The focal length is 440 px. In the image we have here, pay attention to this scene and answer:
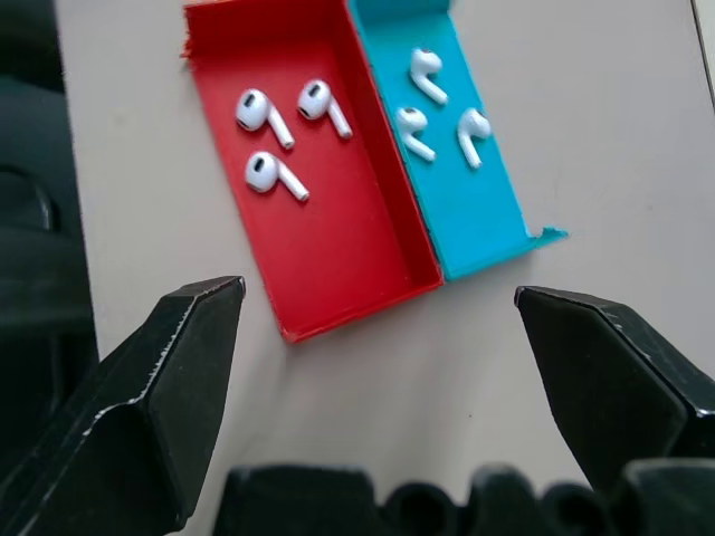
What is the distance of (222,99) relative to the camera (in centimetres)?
21.3

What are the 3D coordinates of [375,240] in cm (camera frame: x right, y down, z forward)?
(1.2, -1.2, 22.3)

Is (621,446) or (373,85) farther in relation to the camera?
(373,85)

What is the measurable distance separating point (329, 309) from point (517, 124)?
151 mm

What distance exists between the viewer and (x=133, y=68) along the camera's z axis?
0.676ft

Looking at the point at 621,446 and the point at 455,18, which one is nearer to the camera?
the point at 621,446

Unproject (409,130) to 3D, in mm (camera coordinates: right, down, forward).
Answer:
(30, -69, 229)

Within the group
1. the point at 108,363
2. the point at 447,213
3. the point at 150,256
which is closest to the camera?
the point at 108,363

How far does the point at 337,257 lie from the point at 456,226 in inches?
2.60

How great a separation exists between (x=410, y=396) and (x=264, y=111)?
0.502ft

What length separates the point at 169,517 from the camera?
0.07 meters

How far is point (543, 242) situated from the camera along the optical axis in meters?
0.22

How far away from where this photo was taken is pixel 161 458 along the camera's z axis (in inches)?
2.40

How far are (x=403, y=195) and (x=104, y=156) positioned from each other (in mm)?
137

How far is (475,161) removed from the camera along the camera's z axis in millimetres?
237

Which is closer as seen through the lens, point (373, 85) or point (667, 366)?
point (667, 366)

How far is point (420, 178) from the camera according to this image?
0.764 ft

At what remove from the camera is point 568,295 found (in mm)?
87

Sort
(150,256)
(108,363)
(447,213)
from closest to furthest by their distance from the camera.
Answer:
(108,363) < (150,256) < (447,213)

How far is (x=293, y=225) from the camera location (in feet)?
0.70

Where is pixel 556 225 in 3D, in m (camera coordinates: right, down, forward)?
(0.115, -0.022, 0.248)

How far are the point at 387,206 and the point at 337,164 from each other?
32mm

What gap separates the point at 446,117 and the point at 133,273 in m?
0.18
